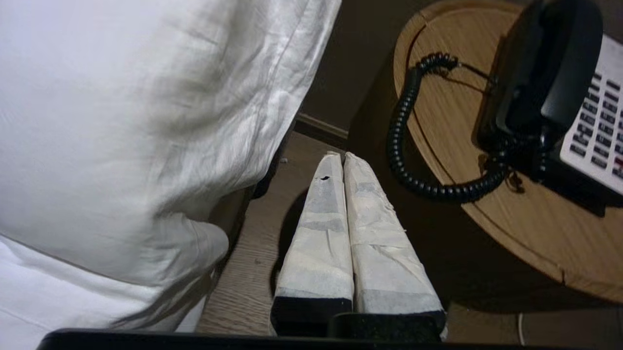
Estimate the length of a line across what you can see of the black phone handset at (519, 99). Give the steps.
True size ≈ 21.4 cm
Edge pixels: (389, 165), (597, 61)
Size in pixels = sqrt((597 - 389)^2 + (165 - 61)^2) = 233 px
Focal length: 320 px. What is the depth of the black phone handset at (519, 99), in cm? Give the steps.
Distance = focal length * true size / size in pixels = 320 * 21.4 / 233 = 29.4 cm
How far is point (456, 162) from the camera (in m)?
0.301
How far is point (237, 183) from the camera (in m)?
0.267
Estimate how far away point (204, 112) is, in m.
0.220
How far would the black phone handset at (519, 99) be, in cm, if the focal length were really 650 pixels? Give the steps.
Distance = focal length * true size / size in pixels = 650 * 21.4 / 233 = 59.7 cm
